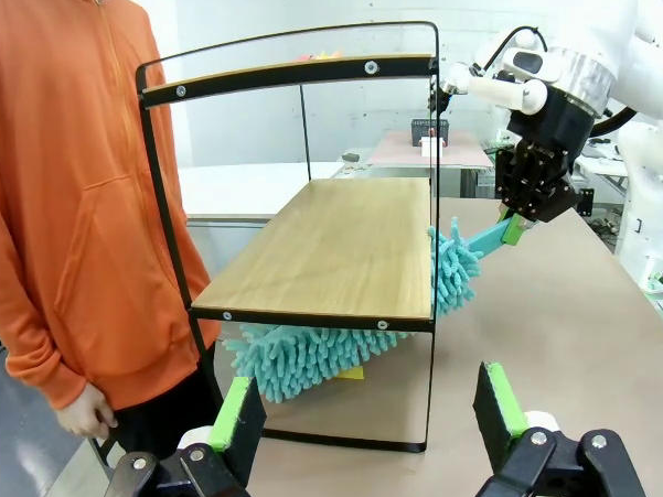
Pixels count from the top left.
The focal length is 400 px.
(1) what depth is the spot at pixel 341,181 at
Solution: approximately 63.7 centimeters
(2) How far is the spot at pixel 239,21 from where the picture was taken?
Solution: approximately 227.8 centimeters
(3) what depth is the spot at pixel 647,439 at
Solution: approximately 29.5 centimeters
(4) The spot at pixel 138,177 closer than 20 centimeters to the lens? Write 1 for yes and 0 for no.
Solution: 0
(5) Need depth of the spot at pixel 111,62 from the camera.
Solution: approximately 41.9 centimeters
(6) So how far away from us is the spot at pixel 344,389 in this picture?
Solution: approximately 44.2 centimeters
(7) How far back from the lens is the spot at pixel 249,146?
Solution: approximately 254.2 centimeters
